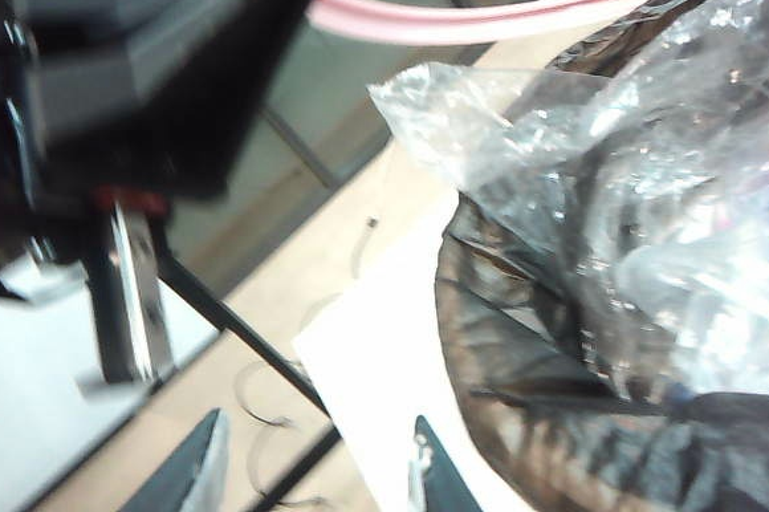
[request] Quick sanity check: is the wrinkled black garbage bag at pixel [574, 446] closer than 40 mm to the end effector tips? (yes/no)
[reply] no
